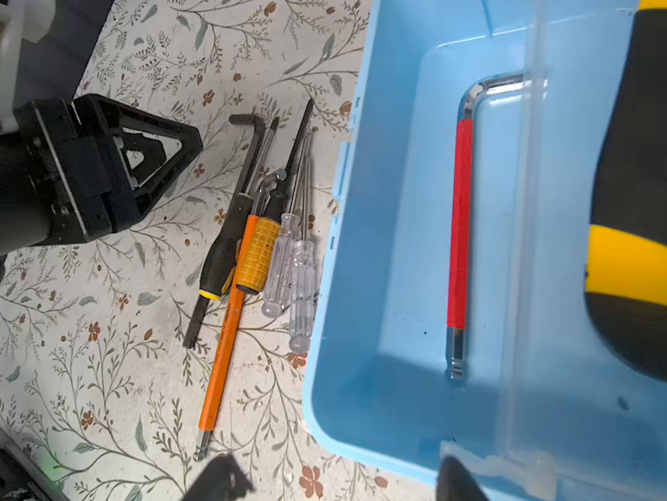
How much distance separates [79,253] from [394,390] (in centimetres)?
39.5

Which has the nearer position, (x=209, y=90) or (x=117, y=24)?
(x=209, y=90)

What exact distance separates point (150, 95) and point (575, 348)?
0.489 meters

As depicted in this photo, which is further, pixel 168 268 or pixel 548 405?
pixel 168 268

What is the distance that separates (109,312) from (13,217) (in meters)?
0.227

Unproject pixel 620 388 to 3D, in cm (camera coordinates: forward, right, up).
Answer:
(20.4, 13.9, -6.2)

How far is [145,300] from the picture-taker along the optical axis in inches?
15.62

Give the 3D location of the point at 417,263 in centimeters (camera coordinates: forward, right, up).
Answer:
(27.2, 5.4, -0.8)

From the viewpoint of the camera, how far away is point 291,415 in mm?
291

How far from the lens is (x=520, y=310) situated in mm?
231

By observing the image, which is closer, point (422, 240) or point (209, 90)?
point (422, 240)

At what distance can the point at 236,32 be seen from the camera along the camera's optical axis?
0.442m

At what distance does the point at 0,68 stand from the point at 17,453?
1.271 ft

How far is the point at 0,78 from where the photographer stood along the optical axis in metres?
0.213

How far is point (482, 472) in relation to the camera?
14.9 cm

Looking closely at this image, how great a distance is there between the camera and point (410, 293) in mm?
269

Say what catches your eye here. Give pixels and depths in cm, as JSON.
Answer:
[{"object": "red-sleeved hex key", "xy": [460, 225], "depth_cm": 25.5}, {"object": "light blue plastic toolbox", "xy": [397, 277], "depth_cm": 27.6}]

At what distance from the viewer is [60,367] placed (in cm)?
43.3
